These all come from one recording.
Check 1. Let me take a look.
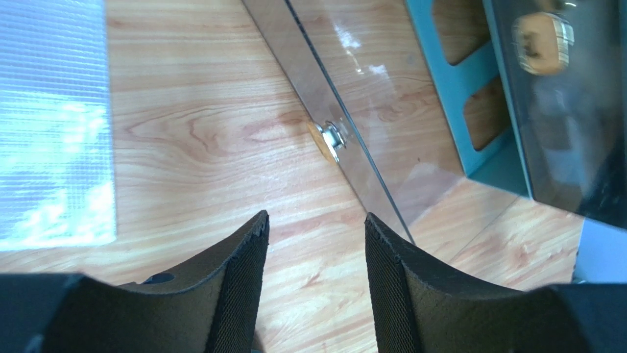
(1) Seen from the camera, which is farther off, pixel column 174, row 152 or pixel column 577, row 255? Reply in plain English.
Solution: Pixel column 577, row 255, by depth.
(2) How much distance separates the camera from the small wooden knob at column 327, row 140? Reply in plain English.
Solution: Roughly 246 millimeters from the viewpoint.
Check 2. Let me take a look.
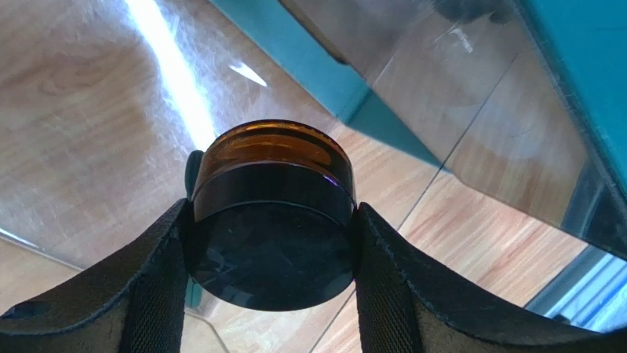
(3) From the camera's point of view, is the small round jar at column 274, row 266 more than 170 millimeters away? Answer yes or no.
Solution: No.
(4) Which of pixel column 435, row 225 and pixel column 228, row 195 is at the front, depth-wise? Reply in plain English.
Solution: Pixel column 228, row 195.
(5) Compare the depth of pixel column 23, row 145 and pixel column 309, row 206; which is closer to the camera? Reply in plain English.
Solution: Pixel column 309, row 206.
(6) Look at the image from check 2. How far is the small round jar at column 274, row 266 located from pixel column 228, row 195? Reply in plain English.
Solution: I get 23 millimeters.
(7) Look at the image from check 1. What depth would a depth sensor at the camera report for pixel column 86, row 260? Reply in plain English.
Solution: Depth: 228 millimeters.
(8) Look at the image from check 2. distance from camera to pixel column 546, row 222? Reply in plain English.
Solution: It's about 183 millimeters away.
